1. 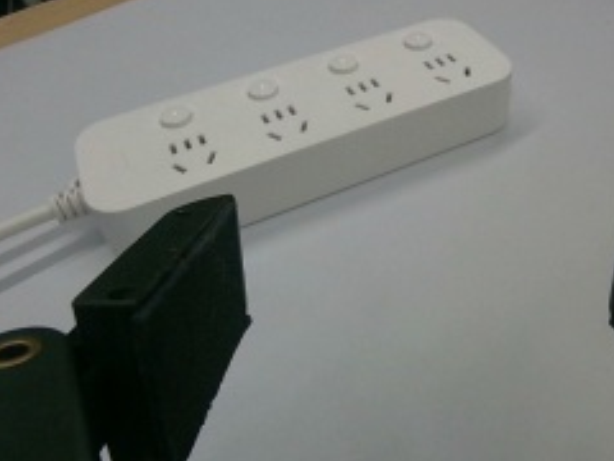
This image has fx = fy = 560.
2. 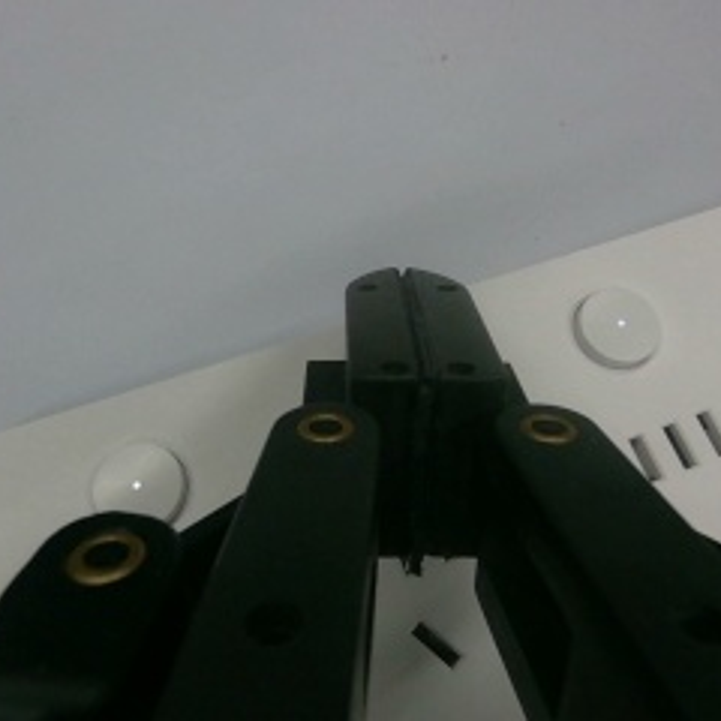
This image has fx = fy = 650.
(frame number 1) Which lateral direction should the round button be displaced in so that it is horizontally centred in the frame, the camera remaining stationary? right
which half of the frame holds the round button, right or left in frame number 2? right
